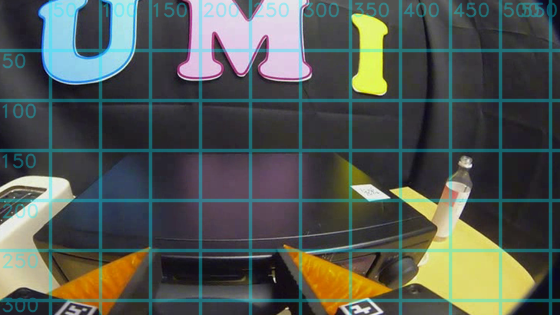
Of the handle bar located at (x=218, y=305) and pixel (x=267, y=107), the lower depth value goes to the handle bar located at (x=218, y=305).
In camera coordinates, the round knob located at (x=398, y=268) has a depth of 176 mm.
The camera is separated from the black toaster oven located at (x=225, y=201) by 208 mm.
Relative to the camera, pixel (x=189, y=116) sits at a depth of 587 mm.
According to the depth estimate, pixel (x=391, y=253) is 174 mm from the camera.
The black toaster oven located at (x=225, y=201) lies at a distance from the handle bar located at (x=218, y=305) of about 109 mm.
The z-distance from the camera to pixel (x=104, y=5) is 412 mm.
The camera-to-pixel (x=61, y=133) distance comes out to 466 mm.
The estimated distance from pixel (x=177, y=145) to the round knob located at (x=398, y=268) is 574 mm.
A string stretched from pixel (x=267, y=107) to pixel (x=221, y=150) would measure 177 mm.
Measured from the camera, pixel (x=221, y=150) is 643 mm away.
